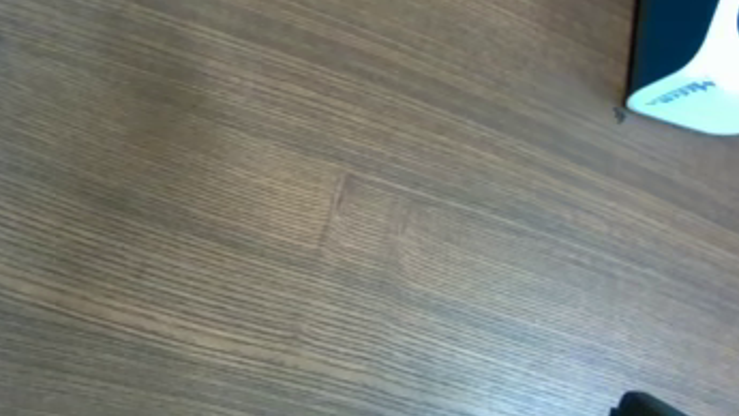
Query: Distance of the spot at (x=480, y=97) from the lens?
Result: 0.37 m.
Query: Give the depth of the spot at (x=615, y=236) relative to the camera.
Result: 0.40 m.
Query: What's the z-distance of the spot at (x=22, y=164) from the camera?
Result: 0.27 m.
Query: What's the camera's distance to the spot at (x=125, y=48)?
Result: 0.29 m.
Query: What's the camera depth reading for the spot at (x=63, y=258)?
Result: 0.28 m.
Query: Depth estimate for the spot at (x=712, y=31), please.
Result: 0.36 m.
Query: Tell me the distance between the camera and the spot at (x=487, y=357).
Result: 0.36 m.
